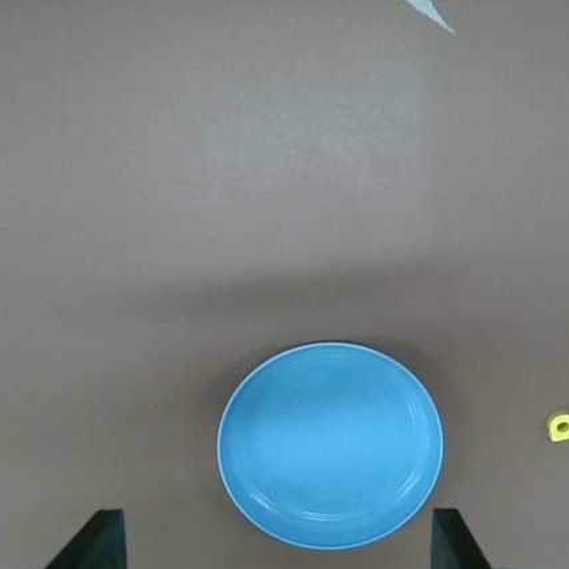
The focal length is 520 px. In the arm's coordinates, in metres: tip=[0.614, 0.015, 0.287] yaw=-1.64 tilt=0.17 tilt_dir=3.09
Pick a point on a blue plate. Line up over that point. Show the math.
Blue plate: at (328, 447)
Where the gripper would land: (299, 309)
Gap right in the picture ~ 0.023 m
Gap up in the picture ~ -0.127 m
Picture right, in the arm's axes = (cos(yaw), sin(yaw)) = (cos(-1.64), sin(-1.64)) = (-0.069, -0.998)
Picture up, in the arm's axes = (-sin(yaw), cos(yaw)) = (0.998, -0.069)
Move = gap right * picture right + gap up * picture up = 0.023 * (-0.069, -0.998) + (-0.127) * (0.998, -0.069) = (-0.128, -0.014) m
Target = tip + move = (0.614, 0.015) + (-0.128, -0.014) = (0.486, 0.001) m
Distance to move = sqrt((-0.128)**2 + (-0.014)**2) = 0.129 m
Lined up already (within 0.02 m)? 0.129 >= 0.02, so no
